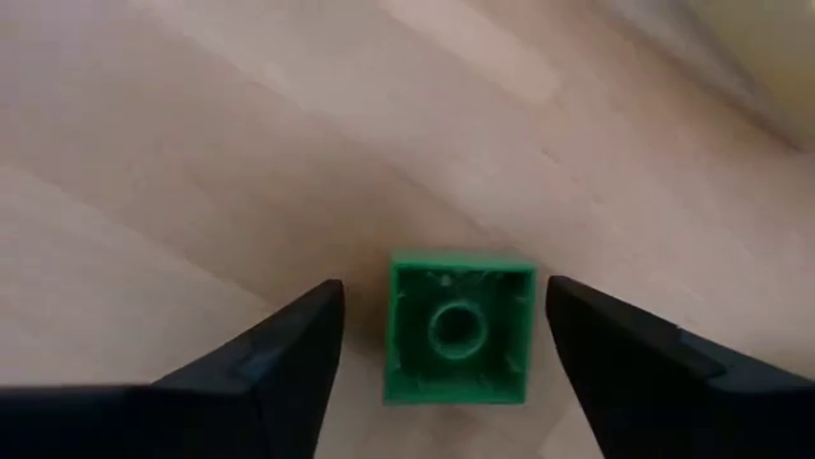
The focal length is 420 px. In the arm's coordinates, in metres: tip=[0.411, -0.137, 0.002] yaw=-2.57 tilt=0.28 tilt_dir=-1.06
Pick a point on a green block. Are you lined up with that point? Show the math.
Green block: at (459, 330)
Spot straight below the gripper: (446, 300)
Error right in the picture ~ 0.002 m
Error up in the picture ~ -0.005 m
Picture right, in the arm's axes = (cos(yaw), sin(yaw)) = (cos(-2.57), sin(-2.57)) = (-0.841, -0.541)
Picture up, in the arm's axes = (-sin(yaw), cos(yaw)) = (0.541, -0.841)
Move = error right * picture right + error up * picture up = 0.002 * (-0.841, -0.541) + (-0.005) * (0.541, -0.841) = (-0.004, 0.003) m
Target = tip + move = (0.411, -0.137) + (-0.004, 0.003) = (0.407, -0.134) m
Length of the move = sqrt((-0.004)**2 + 0.003**2) = 0.005 m
Lined up (within 0.02 m)? 0.005 < 0.02, so yes
